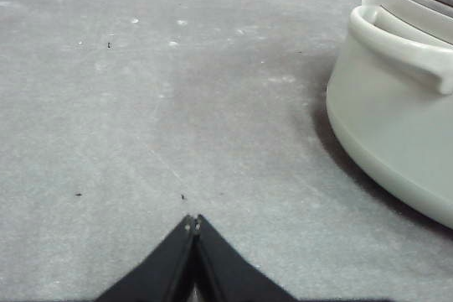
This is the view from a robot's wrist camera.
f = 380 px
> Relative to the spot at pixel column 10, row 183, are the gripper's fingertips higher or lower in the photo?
lower
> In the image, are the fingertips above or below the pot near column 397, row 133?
below
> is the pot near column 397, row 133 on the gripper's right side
yep
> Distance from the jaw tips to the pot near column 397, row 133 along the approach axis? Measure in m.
0.114
